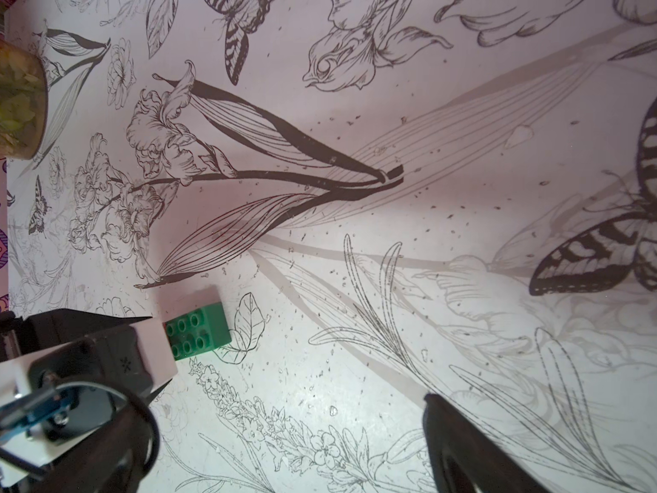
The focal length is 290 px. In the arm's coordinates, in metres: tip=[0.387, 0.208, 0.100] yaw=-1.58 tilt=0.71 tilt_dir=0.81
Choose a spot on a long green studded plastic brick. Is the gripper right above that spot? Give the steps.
Long green studded plastic brick: at (198, 334)
Where the gripper would land: (368, 341)
Offset right in the image ≈ -0.126 m
Offset up in the image ≈ -0.010 m (as if seen from straight overhead; perspective puts the point's pixel above the landing spot)
Image right, in the arm's axes = (cos(yaw), sin(yaw)) = (cos(-1.58), sin(-1.58)) = (-0.009, -1.000)
Image up, in the arm's axes = (-sin(yaw), cos(yaw)) = (1.000, -0.009)
Move = offset right × image right + offset up × image up = -0.126 × (-0.009, -1.000) + (-0.010) × (1.000, -0.009) = (-0.009, 0.126) m
New position = tip + move = (0.387, 0.208) + (-0.009, 0.126) = (0.378, 0.334) m
Distance to move = √((-0.009)² + 0.126²) = 0.126 m
Lined up (within 0.02 m)? 0.126 ≥ 0.02, so no
